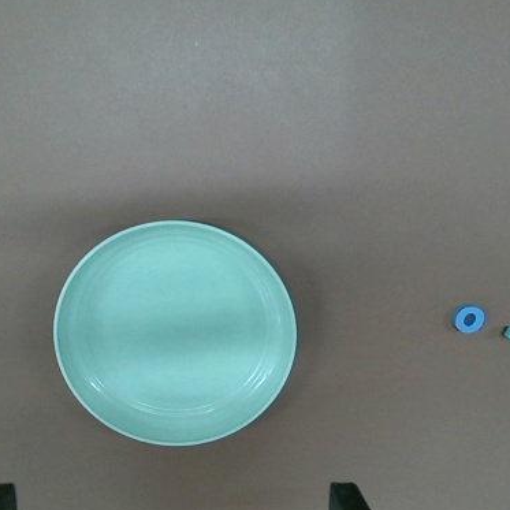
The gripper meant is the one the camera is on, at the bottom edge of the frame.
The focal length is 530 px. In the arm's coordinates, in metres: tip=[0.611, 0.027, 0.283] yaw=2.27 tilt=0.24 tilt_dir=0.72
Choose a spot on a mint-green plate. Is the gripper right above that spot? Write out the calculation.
Mint-green plate: pixel (174, 316)
Going straight down, the gripper lands at: (192, 257)
Error right in the picture ≈ -0.017 m
Error up in the picture ≈ -0.051 m
Picture right, in the arm's axes = (cos(yaw), sin(yaw)) = (cos(2.27), sin(2.27)) = (-0.644, 0.765)
Picture up, in the arm's axes = (-sin(yaw), cos(yaw)) = (-0.765, -0.644)
Move = error right × picture right + error up × picture up = -0.017 × (-0.644, 0.765) + (-0.051) × (-0.765, -0.644) = (0.050, 0.020) m
Target = tip + move = (0.611, 0.027) + (0.050, 0.020) = (0.661, 0.047) m
Length of the move = √(0.050² + 0.020²) = 0.054 m
Lined up (within 0.02 m)? 0.054 ≥ 0.02, so no
